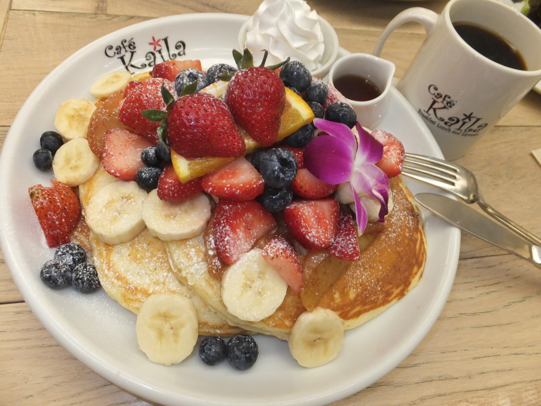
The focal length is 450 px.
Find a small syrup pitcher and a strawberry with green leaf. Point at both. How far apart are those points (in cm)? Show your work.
Small syrup pitcher: at (364, 85), depth: about 28.3 cm
Strawberry with green leaf: at (256, 98), depth: about 19.3 cm
Offset across the image: about 7.2 cm
Depth offset = 28.3 - 19.3 = 9.0 cm
Straight-line distance = sqrt(offset across the image^2 + depth offset^2) = sqrt(7.2^2 + 9.0^2) = 11.5 cm
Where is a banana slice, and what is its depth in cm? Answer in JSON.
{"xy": [252, 287], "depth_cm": 20.6}
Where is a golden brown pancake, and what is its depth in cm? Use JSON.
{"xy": [345, 280], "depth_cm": 22.2}
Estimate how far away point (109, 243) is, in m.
0.23
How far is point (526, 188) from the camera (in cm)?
29.1
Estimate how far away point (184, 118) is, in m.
0.19
